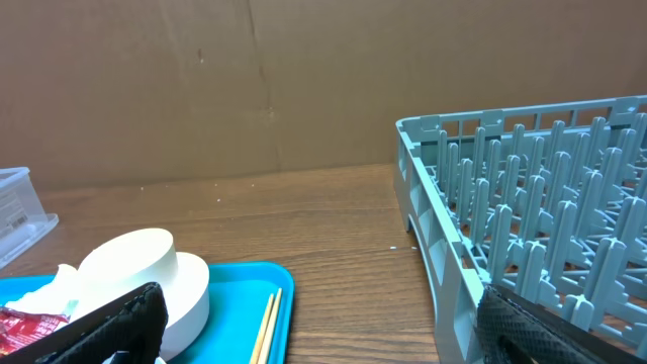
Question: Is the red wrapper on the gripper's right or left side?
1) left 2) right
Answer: 1)

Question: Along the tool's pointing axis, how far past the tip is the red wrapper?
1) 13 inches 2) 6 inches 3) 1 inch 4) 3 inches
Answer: 2)

